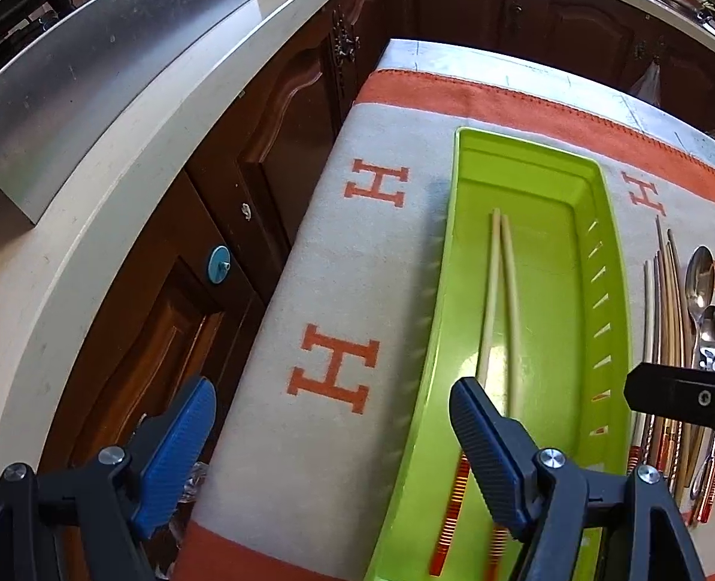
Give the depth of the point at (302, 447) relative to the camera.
It's 0.190 metres away.

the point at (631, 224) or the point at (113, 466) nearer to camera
Looks like the point at (113, 466).

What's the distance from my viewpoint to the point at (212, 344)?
0.348 metres from the camera.

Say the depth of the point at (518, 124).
Roughly 0.311 metres.

